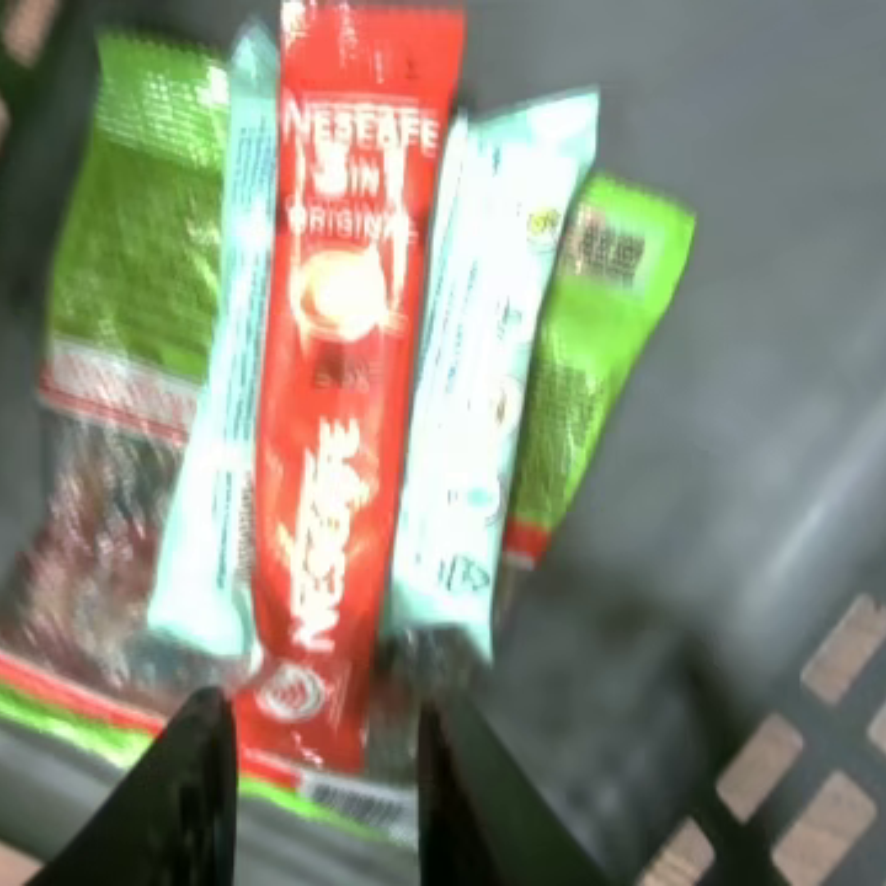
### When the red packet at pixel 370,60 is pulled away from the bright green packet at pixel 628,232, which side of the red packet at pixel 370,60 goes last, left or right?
right

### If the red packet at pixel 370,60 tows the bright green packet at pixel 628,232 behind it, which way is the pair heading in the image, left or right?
left

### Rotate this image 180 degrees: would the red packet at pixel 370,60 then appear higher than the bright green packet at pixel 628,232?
no

